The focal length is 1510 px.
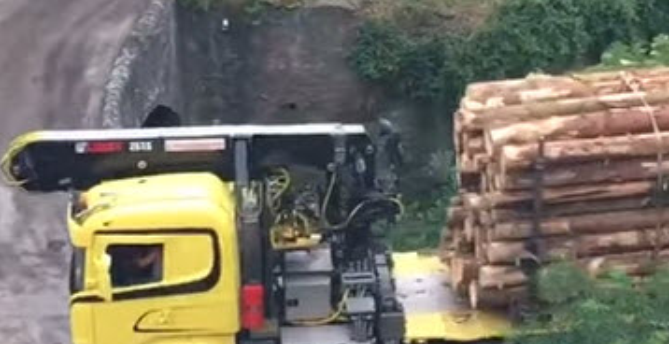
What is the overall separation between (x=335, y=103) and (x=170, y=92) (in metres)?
3.10

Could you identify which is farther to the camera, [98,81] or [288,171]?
[98,81]

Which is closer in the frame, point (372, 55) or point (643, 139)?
point (643, 139)

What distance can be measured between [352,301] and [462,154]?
2.31 metres

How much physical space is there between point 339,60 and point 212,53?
7.80 feet

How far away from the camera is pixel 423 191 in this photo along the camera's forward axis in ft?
91.1

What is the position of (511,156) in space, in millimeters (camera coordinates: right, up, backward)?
(1998, 178, -16984)

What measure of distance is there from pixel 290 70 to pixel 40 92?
16.7 ft

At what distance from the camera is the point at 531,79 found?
18880 mm

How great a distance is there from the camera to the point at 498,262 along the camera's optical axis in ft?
57.0

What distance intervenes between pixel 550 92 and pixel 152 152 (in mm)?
4823

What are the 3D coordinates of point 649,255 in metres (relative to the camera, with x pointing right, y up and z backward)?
(3.72, -0.99, -17.67)

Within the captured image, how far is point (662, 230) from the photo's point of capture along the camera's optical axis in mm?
17647

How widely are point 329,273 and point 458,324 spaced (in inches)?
64.0

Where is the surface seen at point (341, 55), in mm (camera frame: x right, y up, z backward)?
(125, 2194, -28333)

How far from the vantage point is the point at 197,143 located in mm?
17437

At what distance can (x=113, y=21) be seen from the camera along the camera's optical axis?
27.7 metres

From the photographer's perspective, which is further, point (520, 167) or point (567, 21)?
point (567, 21)

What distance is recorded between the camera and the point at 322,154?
1740 centimetres

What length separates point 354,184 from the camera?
697 inches

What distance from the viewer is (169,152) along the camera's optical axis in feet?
57.4
